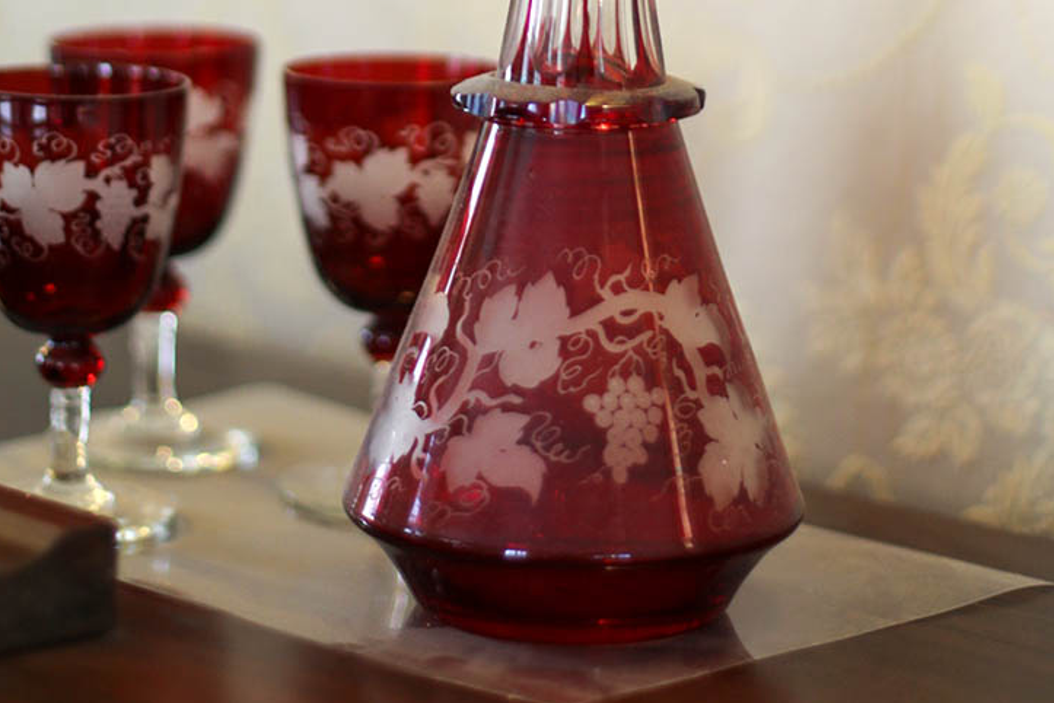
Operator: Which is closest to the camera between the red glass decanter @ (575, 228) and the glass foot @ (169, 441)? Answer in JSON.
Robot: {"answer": "red glass decanter"}
